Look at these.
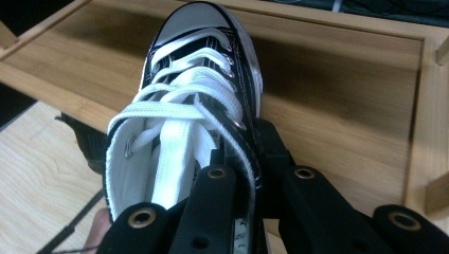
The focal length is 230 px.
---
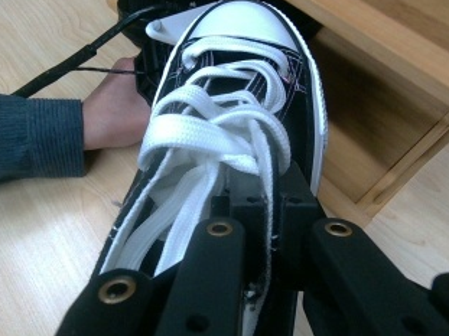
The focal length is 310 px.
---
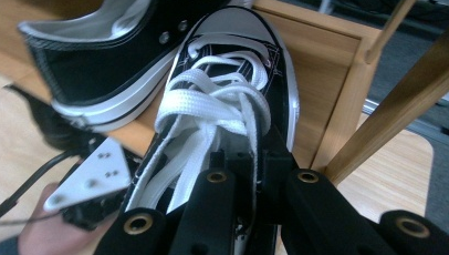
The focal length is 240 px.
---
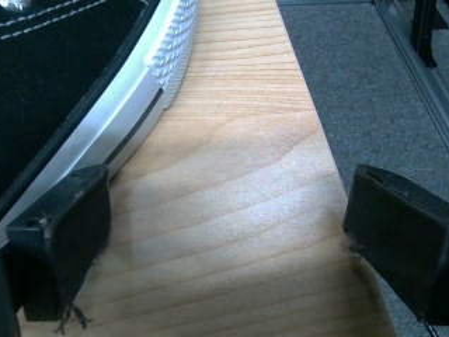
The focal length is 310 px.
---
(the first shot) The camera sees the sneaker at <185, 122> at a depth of 9.4 centimeters.
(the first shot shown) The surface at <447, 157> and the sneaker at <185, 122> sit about 16.8 centimeters from each other.
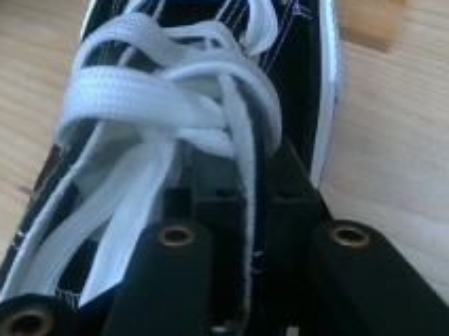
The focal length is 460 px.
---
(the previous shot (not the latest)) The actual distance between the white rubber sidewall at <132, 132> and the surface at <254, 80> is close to 5.9 centimeters.
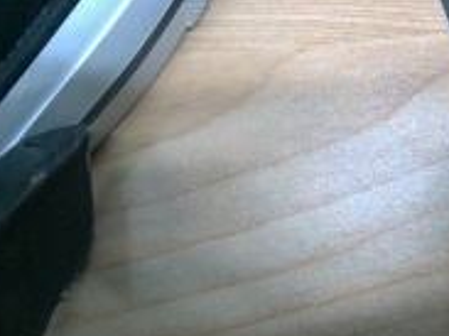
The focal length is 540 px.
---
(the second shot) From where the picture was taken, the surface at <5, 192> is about 33.5 centimeters away.
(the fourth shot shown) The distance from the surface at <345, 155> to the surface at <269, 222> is 80.7 centimeters.
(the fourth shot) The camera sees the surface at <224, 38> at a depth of 14.4 centimeters.
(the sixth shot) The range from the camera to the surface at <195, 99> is 11.5 centimeters.
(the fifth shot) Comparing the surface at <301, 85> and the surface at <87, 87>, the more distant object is the surface at <301, 85>.
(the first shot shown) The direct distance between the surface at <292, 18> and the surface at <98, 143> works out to 30.0 centimeters.
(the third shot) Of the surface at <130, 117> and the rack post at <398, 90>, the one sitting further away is the surface at <130, 117>.
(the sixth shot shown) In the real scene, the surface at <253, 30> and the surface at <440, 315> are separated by 7.1 centimeters, point to point.
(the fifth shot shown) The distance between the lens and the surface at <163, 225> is 7.7 centimeters.
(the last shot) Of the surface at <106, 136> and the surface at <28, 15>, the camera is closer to the surface at <28, 15>.
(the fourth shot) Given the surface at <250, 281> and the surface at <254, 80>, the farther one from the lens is the surface at <254, 80>.
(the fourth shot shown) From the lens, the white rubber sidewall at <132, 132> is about 10.4 centimeters away.
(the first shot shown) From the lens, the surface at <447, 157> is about 14.7 centimeters away.
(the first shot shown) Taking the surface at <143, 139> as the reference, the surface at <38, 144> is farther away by 33.6 centimeters.
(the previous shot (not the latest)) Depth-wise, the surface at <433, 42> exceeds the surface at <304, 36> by 7.9 centimeters.
